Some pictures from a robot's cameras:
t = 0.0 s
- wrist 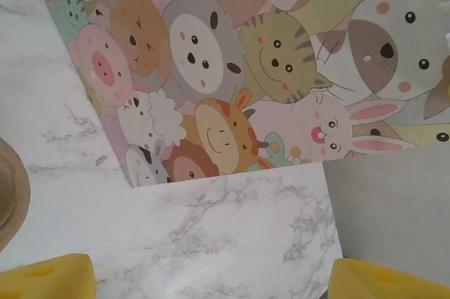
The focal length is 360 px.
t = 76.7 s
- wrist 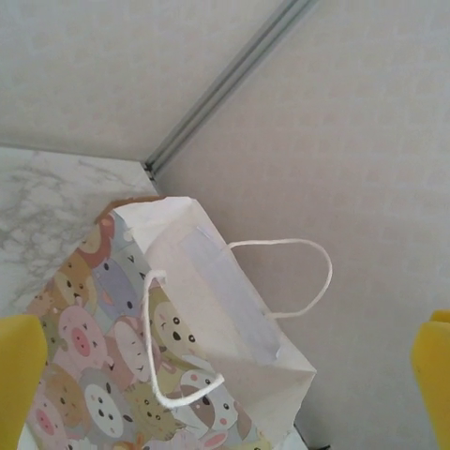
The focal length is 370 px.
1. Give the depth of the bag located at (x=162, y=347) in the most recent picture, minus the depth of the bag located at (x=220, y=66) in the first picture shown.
6.2 centimeters
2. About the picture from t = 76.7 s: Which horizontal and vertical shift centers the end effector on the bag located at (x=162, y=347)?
5.0 centimeters left, 14.3 centimeters down
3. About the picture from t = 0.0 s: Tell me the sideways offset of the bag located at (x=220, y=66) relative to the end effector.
0.3 centimeters right
